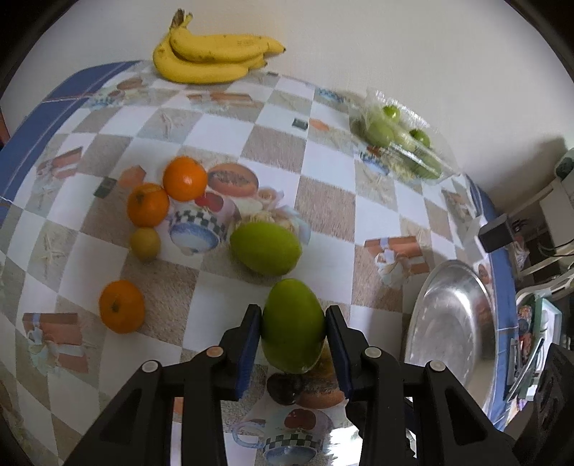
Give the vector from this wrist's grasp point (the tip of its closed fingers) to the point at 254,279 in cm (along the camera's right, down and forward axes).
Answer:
(-2.8, -1.3, 4.3)

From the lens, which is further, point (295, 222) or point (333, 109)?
point (333, 109)

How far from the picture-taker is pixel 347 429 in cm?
14.5

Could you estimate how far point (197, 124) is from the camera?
210mm

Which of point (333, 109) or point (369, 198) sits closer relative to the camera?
point (369, 198)

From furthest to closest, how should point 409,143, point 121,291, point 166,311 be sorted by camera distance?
point 409,143, point 166,311, point 121,291

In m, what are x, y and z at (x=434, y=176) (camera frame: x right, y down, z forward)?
(0.238, -0.125, 0.295)

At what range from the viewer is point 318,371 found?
0.526 feet

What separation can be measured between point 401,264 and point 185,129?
0.291m

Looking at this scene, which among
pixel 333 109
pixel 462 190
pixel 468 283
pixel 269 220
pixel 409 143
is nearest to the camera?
pixel 269 220

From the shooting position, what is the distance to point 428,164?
276 mm

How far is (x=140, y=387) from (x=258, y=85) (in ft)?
1.262

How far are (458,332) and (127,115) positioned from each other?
532 mm

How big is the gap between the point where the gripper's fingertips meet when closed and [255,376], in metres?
0.066

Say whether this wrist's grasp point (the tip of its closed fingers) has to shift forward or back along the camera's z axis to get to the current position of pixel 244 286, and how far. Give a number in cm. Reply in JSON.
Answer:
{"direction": "forward", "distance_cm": 3.9}

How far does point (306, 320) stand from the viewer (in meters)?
0.102

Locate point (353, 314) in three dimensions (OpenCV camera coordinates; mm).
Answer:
(56, 56, 188)

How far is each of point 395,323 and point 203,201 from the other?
219mm

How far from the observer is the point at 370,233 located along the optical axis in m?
0.225

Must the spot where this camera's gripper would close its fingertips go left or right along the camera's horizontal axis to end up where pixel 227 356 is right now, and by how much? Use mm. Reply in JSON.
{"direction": "left", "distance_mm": 23}

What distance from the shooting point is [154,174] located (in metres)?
0.176

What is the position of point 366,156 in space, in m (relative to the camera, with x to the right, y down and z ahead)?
(0.106, -0.134, 0.276)

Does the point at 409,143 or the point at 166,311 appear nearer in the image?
the point at 166,311

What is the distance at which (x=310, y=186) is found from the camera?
22.3 centimetres

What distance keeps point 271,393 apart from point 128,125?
320 mm

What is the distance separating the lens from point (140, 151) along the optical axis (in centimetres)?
17.8

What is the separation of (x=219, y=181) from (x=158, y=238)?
8.1 centimetres
